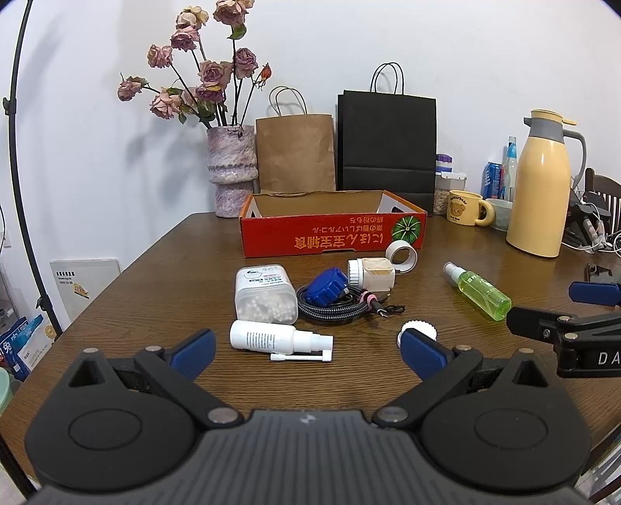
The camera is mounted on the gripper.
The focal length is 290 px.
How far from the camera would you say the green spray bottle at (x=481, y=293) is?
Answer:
316 mm
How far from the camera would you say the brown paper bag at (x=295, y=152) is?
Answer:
728 mm
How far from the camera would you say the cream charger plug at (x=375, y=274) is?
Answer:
368 mm
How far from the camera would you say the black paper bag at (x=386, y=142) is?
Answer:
677 mm
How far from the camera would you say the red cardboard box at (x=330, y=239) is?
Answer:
489 mm
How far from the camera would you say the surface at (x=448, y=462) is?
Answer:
40 mm
